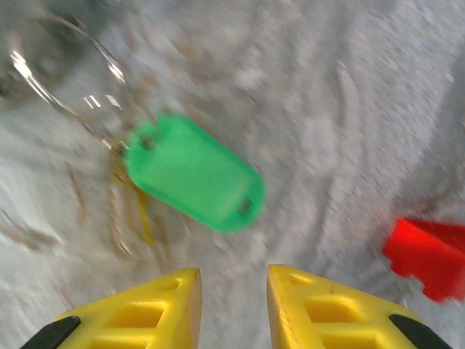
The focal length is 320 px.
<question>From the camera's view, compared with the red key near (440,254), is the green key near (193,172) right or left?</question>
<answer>left</answer>
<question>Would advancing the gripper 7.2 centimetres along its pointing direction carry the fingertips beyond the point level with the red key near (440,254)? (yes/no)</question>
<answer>yes</answer>
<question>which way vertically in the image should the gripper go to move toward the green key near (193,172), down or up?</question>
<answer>up</answer>
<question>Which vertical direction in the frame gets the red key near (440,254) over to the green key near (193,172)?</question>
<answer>up</answer>
